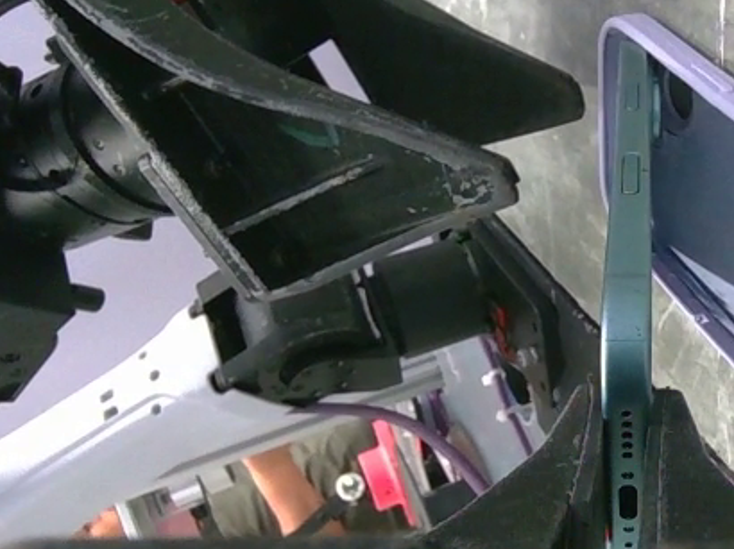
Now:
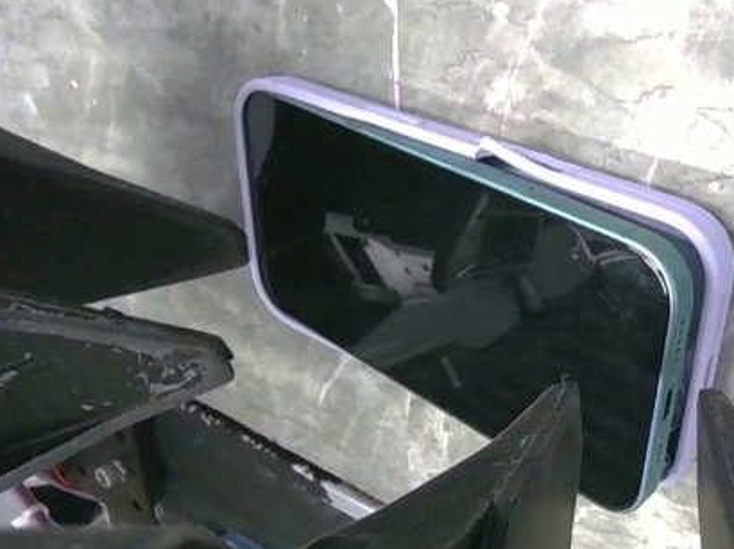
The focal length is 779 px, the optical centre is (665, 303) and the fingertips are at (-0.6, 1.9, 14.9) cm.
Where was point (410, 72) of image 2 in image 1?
[733, 22]
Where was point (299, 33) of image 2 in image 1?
out of view
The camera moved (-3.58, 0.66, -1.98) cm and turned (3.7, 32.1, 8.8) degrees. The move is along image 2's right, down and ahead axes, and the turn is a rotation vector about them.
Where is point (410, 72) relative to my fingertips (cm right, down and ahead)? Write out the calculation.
Same point in image 1: (733, 22)
Lens distortion: small
Corrected for the turn = (733, 22) rotated by (-3.7, -32.1, -8.8) degrees = (223, 74)
Shift in x = 223 - 410 = -187 px
Pixels from centre = 223 - 665 = -442 px
Depth = (focal length × move right - pixels from centre × move ahead) / shift = (779 × (-3.58) - (-442) × (-1.98)) / (-187) = (-2788.82 - 875.16) / (-187) = -3663.98 / (-187) = 19.6 cm
Right of the camera = (x - centre x) × depth / focal length = (410 - 665) × 19.6 / 779 = -6.4 cm
Down from the camera = (y - centre y) × depth / focal length = (72 - 303) × 19.6 / 779 = -5.8 cm
From the fingertips = (right, down, depth) - fingertips = (-6.4, -5.8, 19.6) - (-0.6, 1.9, 14.9) = (-5.8, -7.7, 4.7) cm
Between the fingers? no
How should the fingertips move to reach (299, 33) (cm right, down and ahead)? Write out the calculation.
Same point in image 1: out of view, so can't triangulate
Depth by eye ≈ 21.1 cm
Right of the camera = (x - centre x) × depth / focal length = (299 - 665) × 21.1 / 779 = -9.9 cm
Down from the camera = (y - centre y) × depth / focal length = (33 - 303) × 21.1 / 779 = -7.3 cm
From the fingertips = (right, down, depth) - fingertips = (-9.9, -7.3, 21.1) - (-0.6, 1.9, 14.9) = (-9.3, -9.2, 6.2) cm
Between the fingers? no
